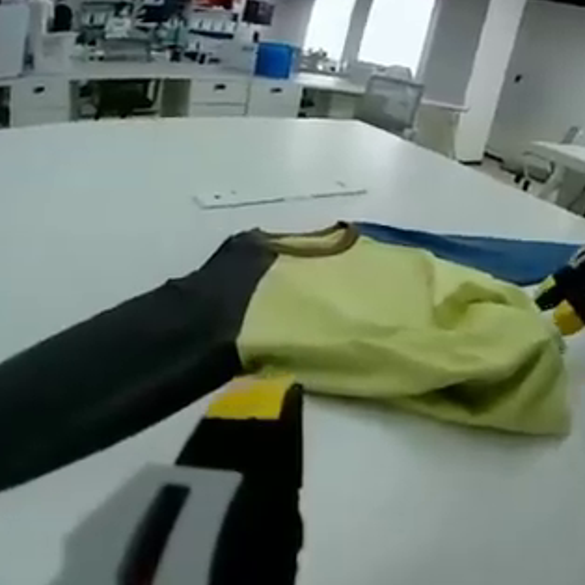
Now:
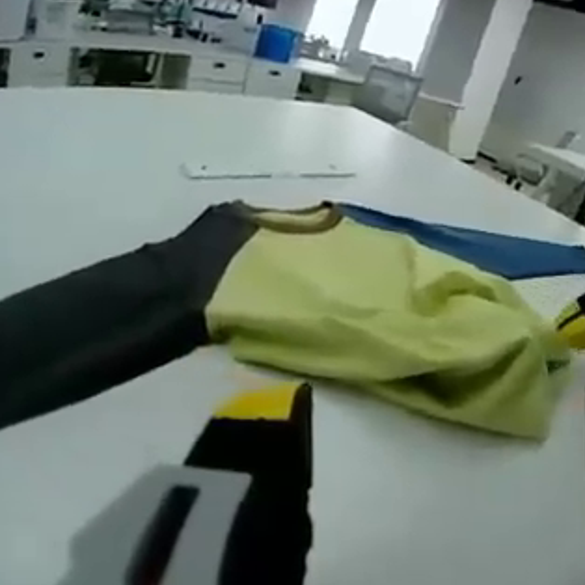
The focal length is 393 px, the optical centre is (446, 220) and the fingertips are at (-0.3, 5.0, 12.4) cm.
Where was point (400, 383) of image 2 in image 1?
[429, 396]
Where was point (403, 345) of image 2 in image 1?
[429, 360]
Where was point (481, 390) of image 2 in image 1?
[507, 395]
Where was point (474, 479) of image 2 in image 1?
[501, 483]
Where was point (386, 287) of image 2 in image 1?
[407, 303]
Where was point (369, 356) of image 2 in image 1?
[397, 373]
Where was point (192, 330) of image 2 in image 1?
[224, 363]
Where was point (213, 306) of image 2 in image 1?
[243, 337]
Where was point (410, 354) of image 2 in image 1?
[437, 368]
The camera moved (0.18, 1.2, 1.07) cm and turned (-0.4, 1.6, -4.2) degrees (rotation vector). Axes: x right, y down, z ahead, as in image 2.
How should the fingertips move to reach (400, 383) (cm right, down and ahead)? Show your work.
In image 1: (429, 396)
Lens distortion: too large to triangulate
Depth ≈ 25.1 cm
Right of the camera ≈ -3.1 cm
Down from the camera ≈ 11.1 cm
Offset = (right, down, depth) − fingertips = (-3.1, 11.1, 25.1) − (-0.3, 5.0, 12.4) = (-2.8, 6.1, 12.7) cm
Between the fingers? no
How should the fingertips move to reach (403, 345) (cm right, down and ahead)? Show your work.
In image 1: (429, 360)
Lens distortion: too large to triangulate
Depth ≈ 24.8 cm
Right of the camera ≈ -2.8 cm
Down from the camera ≈ 8.2 cm
Offset = (right, down, depth) − fingertips = (-2.8, 8.2, 24.8) − (-0.3, 5.0, 12.4) = (-2.5, 3.2, 12.4) cm
Between the fingers? no
